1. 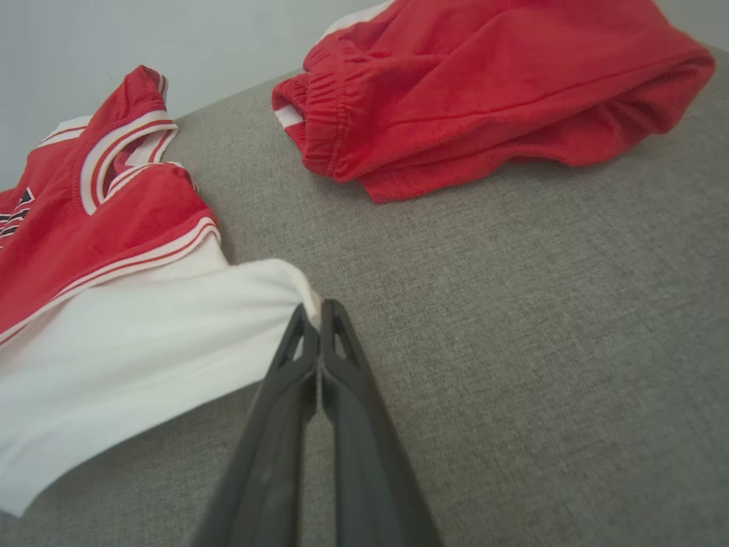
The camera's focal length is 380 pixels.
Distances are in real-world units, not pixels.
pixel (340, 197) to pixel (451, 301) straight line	3.0 in
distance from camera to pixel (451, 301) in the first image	5.5 in
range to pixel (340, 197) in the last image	7.1 in
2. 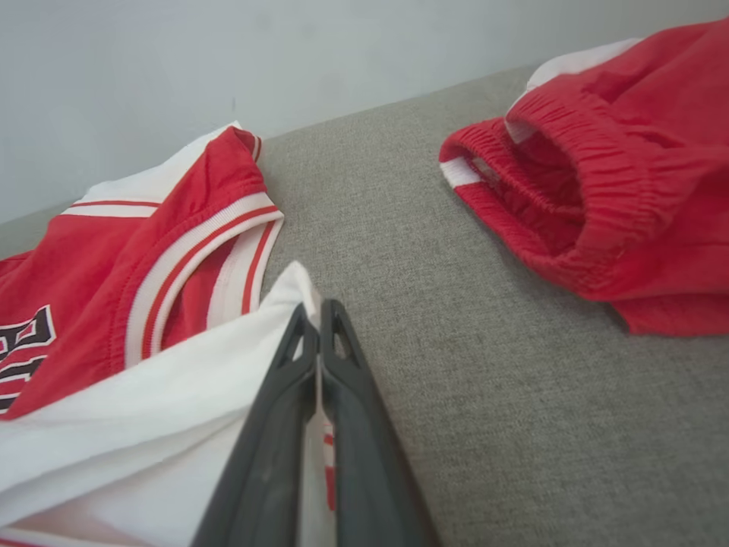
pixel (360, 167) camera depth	8.6 in
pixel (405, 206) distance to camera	7.3 in
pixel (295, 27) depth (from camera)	16.0 in
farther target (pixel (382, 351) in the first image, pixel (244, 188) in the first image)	pixel (244, 188) in the first image
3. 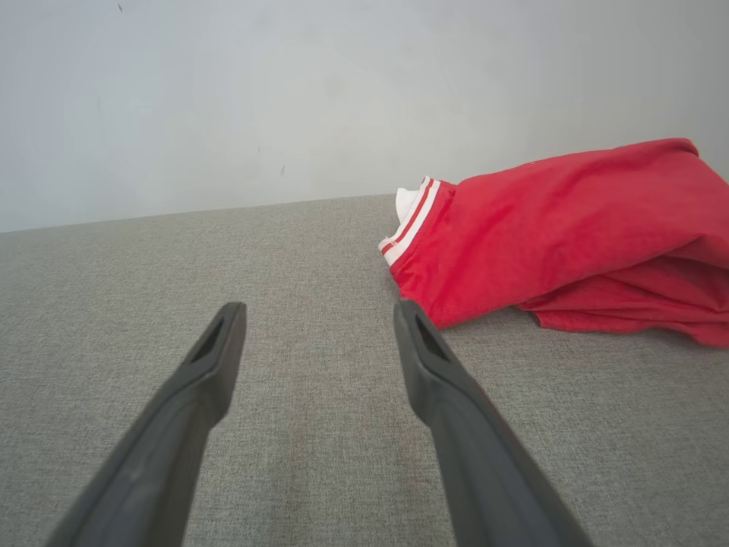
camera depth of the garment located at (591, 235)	8.0 in
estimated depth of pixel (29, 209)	22.0 in
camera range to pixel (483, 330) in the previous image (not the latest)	5.3 in
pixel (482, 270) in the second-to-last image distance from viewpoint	6.0 in
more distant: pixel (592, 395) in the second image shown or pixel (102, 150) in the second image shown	pixel (102, 150) in the second image shown
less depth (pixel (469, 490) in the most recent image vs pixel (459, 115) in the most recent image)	pixel (469, 490) in the most recent image
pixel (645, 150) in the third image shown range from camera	10.1 in
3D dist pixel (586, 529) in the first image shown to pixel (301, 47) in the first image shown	21.1 in
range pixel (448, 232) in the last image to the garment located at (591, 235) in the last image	2.9 in
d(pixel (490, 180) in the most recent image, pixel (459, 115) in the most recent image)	12.1 in
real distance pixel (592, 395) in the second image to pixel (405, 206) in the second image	4.3 in
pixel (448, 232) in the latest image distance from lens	9.4 in
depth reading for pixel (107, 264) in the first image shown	6.4 in
